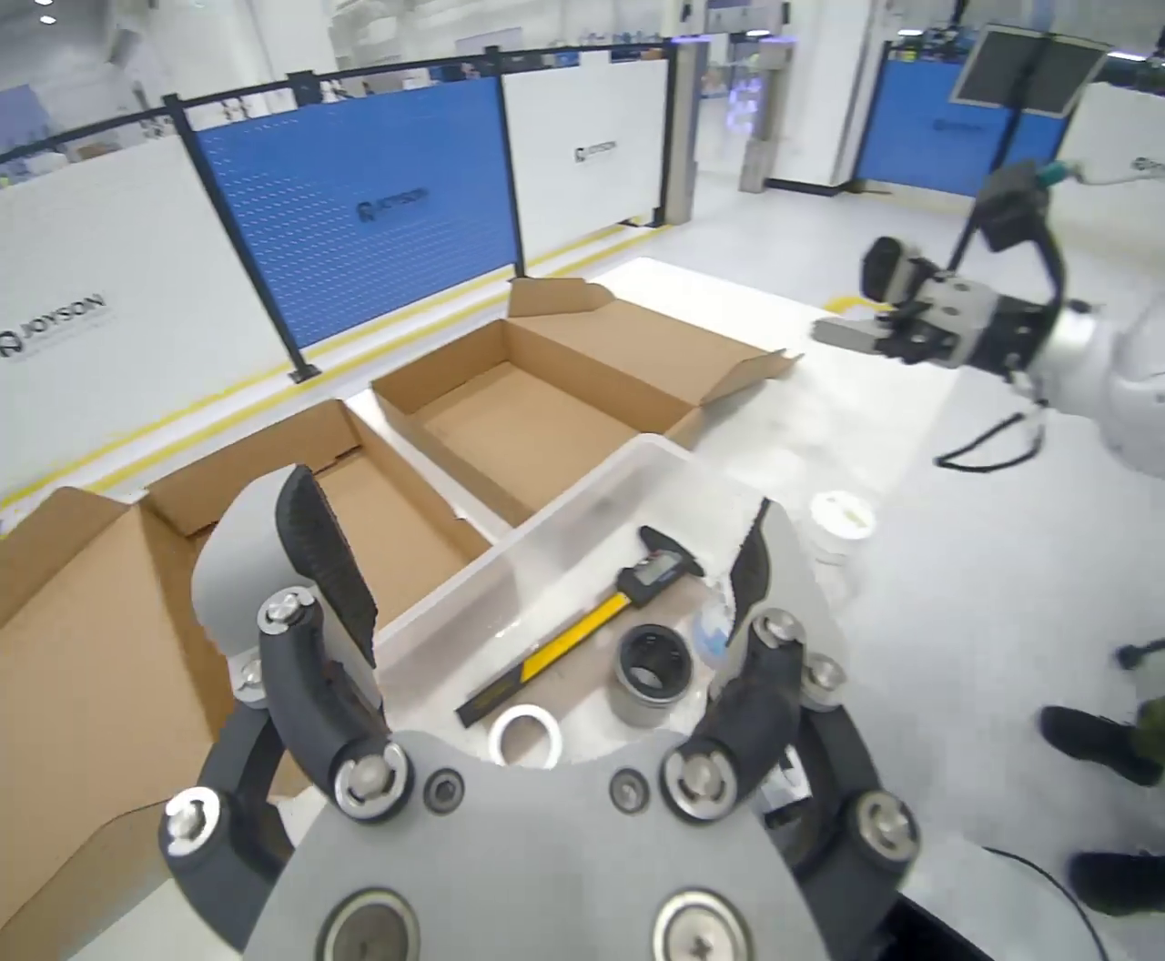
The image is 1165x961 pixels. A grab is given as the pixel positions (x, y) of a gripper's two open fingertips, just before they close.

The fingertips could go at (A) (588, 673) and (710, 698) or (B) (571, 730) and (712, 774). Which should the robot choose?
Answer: A

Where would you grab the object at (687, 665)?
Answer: [[601, 656], [700, 701]]

